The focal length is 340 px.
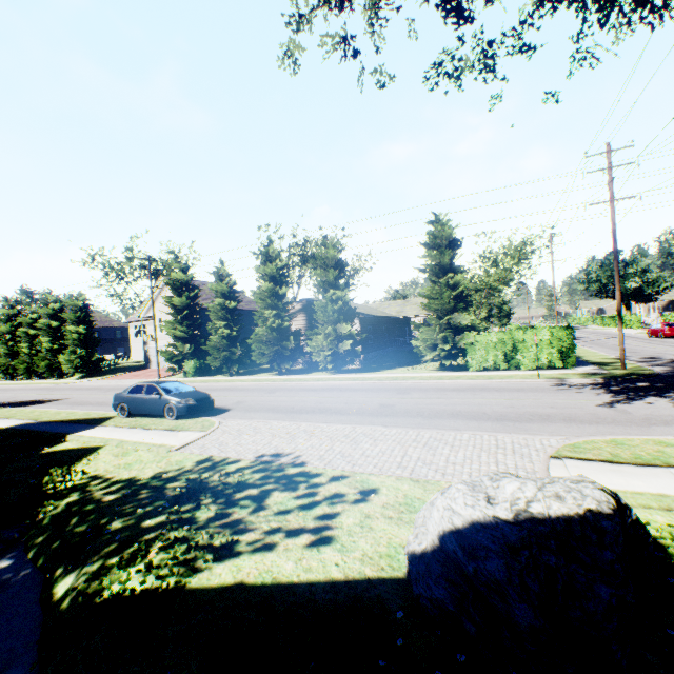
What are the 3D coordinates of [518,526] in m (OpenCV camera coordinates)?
(2.08, 2.17, 3.87)

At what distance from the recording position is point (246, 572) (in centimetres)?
478

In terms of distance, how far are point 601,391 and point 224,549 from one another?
1535cm

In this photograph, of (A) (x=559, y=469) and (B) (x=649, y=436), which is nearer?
(A) (x=559, y=469)

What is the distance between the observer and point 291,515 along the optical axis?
20.3 ft

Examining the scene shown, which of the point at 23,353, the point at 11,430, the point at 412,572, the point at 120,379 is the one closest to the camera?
the point at 412,572

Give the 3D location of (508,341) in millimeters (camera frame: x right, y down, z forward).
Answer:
(10466, 290, 20609)

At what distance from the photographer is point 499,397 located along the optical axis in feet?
46.5

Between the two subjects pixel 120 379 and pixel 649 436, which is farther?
pixel 120 379

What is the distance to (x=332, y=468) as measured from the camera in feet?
26.8

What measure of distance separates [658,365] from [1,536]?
90.6ft

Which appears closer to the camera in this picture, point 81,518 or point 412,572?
point 412,572

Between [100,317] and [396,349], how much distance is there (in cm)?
7067

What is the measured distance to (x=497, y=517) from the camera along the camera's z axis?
398 cm

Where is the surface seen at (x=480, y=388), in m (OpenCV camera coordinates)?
(7.06, 2.51, 16.55)

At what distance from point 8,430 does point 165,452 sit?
10.5 metres

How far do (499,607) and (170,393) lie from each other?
14.6m

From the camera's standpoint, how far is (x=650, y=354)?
23.6 metres

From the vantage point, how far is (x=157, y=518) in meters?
6.46

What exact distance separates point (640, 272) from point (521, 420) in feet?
218

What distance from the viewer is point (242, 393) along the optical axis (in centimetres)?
2073

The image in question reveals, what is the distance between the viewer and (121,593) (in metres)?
4.57

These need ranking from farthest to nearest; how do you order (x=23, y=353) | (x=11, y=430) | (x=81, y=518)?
(x=23, y=353) → (x=11, y=430) → (x=81, y=518)
